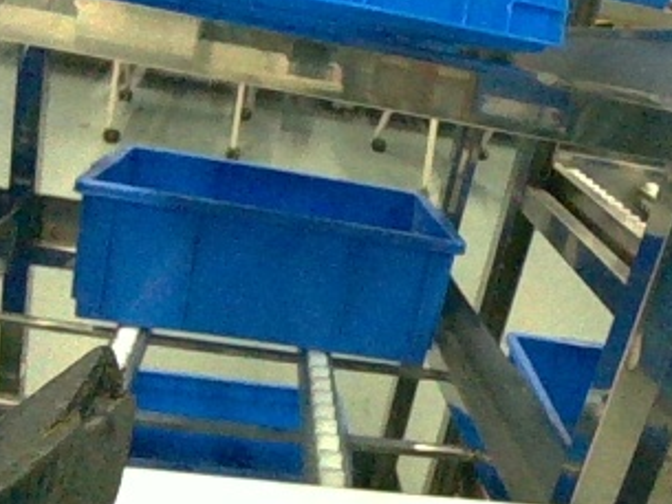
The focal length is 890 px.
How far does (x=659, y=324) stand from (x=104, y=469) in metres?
0.619

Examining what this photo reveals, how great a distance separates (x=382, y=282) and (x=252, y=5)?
0.578 m

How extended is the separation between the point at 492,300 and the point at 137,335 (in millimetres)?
547

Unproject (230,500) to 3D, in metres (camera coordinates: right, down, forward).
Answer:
(-0.075, 0.180, 0.669)

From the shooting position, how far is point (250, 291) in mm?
1089

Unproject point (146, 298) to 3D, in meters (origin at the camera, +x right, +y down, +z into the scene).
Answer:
(-0.223, 0.054, 1.089)

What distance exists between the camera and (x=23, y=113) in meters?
1.267

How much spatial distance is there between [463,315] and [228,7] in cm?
72.1

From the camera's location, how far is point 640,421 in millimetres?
686

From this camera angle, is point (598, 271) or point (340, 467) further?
point (598, 271)

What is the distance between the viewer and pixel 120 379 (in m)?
0.107

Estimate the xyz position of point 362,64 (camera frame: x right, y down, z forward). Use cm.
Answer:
(1.7, -11.8, 55.1)

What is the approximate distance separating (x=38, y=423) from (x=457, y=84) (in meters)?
0.499

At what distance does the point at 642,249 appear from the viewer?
2.145 ft

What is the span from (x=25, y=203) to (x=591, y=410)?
91.5 centimetres

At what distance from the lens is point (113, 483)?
4.45 inches

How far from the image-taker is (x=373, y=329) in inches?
43.67

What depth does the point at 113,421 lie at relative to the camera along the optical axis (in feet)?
0.343

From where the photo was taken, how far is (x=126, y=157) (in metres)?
1.235
